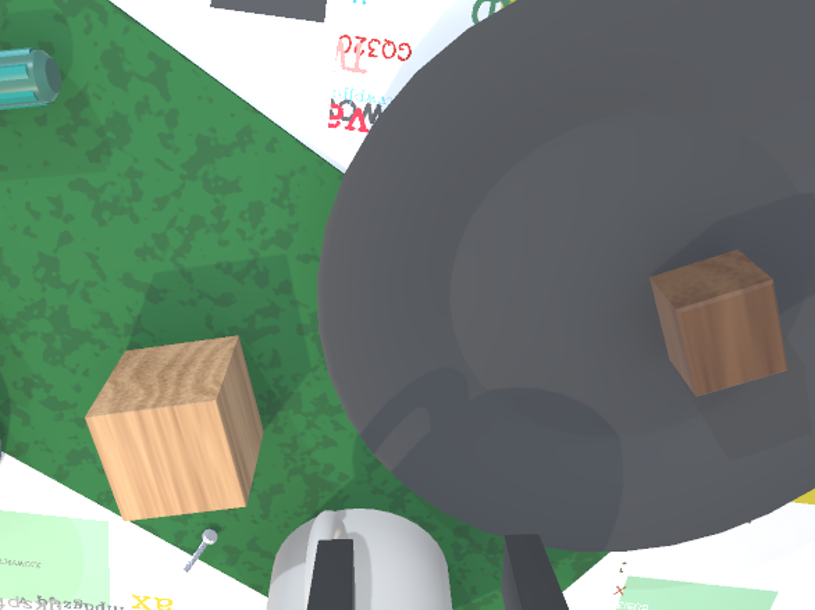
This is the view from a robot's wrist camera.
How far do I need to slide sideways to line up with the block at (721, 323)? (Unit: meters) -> right 0.120 meters
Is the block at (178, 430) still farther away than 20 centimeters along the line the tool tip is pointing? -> no
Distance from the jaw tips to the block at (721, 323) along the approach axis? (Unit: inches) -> 5.3 inches
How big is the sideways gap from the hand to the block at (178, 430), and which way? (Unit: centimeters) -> left 8.2 centimeters
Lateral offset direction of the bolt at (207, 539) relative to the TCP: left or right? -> left
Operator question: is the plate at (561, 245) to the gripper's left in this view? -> no
